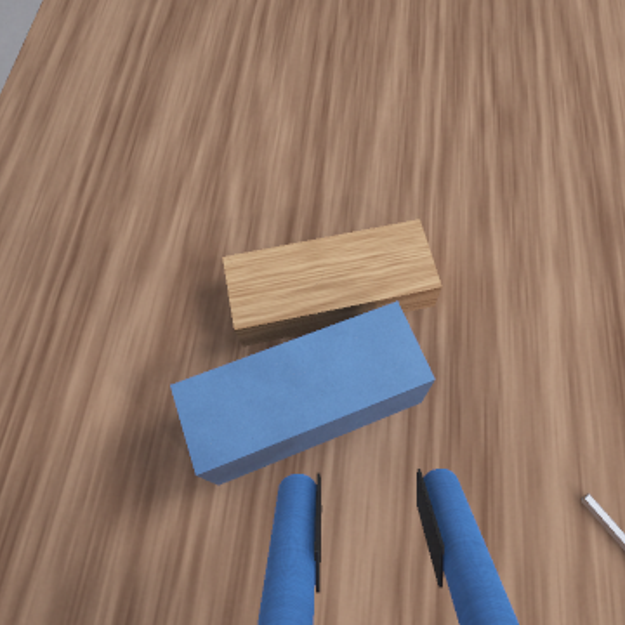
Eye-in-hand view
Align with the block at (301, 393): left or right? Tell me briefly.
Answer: Should be left.
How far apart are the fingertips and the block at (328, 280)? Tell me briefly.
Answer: Roughly 112 mm.
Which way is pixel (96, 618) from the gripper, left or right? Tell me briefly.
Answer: Pixel (96, 618)? left.
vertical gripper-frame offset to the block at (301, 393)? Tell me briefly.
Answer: Offset is 7 mm up.
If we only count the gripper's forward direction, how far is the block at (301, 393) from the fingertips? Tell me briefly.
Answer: Looks like 55 mm.
